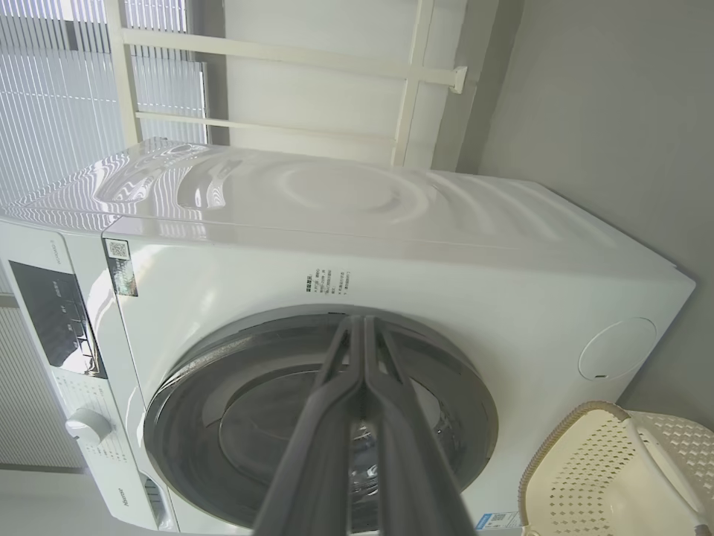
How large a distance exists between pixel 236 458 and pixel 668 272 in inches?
26.73

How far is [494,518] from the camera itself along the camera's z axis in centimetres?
65.3

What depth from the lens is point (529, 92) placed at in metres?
0.94

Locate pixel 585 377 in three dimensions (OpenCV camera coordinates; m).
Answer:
(0.321, 0.153, 0.498)

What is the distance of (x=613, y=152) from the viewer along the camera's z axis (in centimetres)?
65.0

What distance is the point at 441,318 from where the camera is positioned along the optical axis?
43.7 centimetres

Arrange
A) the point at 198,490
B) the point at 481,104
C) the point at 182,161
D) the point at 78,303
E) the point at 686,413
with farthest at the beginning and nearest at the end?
the point at 481,104 → the point at 182,161 → the point at 198,490 → the point at 686,413 → the point at 78,303

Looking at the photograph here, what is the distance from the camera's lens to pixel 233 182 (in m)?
0.55

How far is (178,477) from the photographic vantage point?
19.57 inches

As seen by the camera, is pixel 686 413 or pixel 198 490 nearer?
pixel 686 413

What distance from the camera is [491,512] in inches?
25.28

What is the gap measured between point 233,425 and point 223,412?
3.9 centimetres

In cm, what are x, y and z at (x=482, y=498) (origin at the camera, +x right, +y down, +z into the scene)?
(22.4, 41.2, 61.5)

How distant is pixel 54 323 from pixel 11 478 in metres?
2.50

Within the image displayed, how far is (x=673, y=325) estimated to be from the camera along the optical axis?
49.2 cm

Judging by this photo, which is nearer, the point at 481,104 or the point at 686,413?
the point at 686,413

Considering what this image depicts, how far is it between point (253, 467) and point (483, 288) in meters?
0.46

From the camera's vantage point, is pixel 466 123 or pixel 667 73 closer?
pixel 667 73

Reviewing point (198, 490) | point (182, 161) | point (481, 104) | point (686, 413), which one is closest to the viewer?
point (686, 413)

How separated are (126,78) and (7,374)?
166.6 cm

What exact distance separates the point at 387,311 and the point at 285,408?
0.20m

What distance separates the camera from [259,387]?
453 millimetres

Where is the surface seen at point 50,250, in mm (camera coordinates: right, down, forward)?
(-319, -18, 369)
